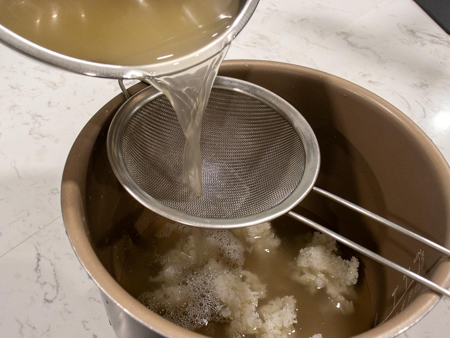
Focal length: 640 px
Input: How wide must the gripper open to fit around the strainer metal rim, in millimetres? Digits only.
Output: 125
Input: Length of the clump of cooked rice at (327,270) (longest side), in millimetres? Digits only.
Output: 52
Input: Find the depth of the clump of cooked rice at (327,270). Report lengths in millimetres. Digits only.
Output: 415
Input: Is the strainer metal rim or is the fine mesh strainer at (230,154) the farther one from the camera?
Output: fine mesh strainer
